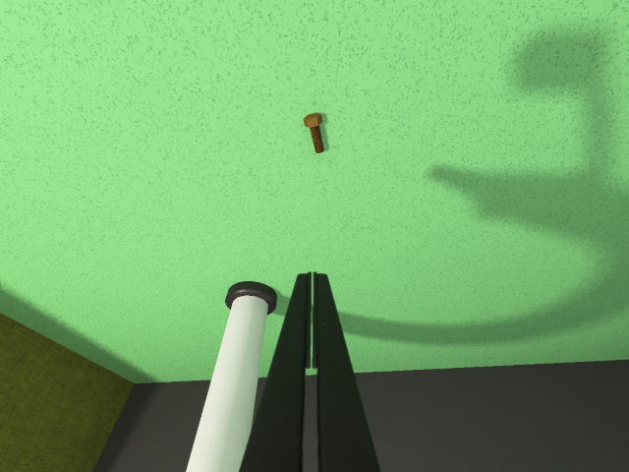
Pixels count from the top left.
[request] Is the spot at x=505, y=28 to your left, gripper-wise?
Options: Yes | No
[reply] No
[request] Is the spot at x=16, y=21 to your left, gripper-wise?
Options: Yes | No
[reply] Yes
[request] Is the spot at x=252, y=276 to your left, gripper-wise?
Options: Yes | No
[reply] Yes
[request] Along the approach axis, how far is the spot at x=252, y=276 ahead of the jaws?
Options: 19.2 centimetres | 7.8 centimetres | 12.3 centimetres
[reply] 19.2 centimetres
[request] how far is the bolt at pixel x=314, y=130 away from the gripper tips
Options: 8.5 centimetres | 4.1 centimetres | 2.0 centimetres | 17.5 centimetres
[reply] 17.5 centimetres
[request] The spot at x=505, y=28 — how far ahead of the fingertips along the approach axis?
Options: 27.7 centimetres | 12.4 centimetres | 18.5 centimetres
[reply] 18.5 centimetres
